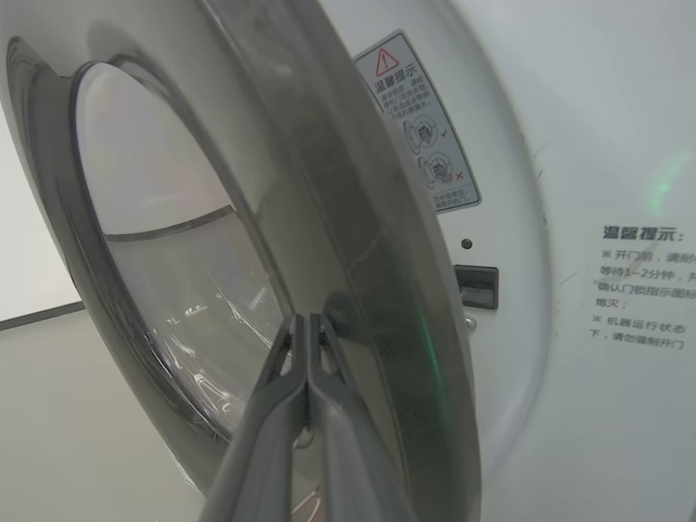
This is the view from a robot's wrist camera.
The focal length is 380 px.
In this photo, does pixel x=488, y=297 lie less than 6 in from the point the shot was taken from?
No.

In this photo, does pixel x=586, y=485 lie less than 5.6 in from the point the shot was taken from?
No.

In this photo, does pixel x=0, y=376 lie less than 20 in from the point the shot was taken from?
No.

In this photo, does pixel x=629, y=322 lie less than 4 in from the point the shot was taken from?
No.

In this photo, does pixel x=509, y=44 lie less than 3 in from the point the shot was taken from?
No.

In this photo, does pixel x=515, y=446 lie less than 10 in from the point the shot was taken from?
Yes.

